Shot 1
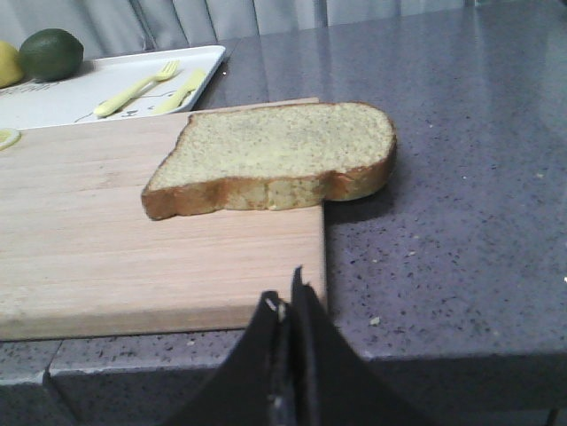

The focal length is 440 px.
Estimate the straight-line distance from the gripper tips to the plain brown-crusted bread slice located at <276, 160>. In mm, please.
147 millimetres

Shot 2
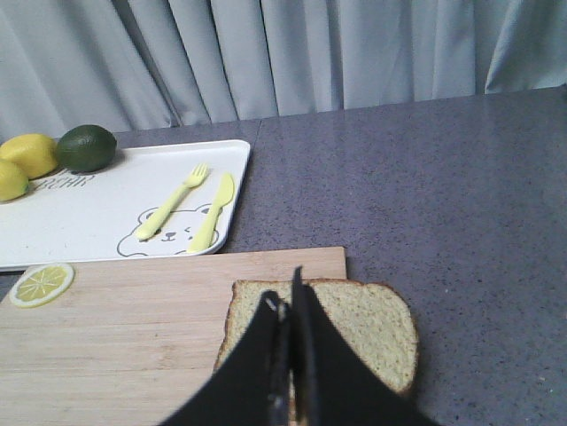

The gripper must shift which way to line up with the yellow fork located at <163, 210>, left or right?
left

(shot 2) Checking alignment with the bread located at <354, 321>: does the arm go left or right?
right

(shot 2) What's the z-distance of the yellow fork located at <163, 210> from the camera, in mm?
523 millimetres

